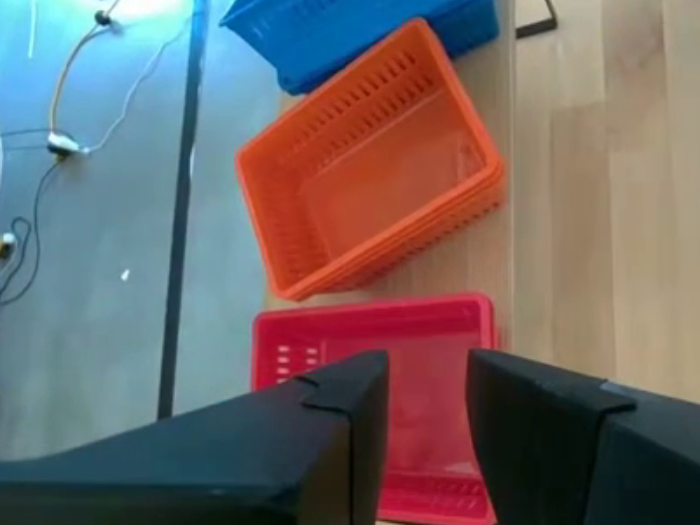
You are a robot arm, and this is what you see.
1. Which is the far one, the spot at <116, 288> or the spot at <669, 267>? Answer in a sentence.
I'd go with the spot at <116, 288>.
2. The spot at <82, 428> and the spot at <0, 388>: distance? Tell me briefly.
Looks like 2 ft.
3. I'd like the distance from the camera to the spot at <473, 470>. Tell me briefly.
Approximately 1 ft.
4. What distance is the spot at <82, 428> from the camera at? Tell me briefly.
Estimated at 8 ft.
5. How far is the spot at <35, 239> from where the picture was taken? Tell me briefly.
9 ft.
6. What is the depth value of the spot at <0, 388>? Tell me briefly.
9 ft, roughly.
7. How much is the distance from the spot at <224, 255> to the spot at <669, 267>? Answer in a sentence.
It comes to 6 ft.
8. how far is the spot at <473, 470> from the spot at <35, 239> in real life
Answer in a sentence.
I'd say 10 ft.
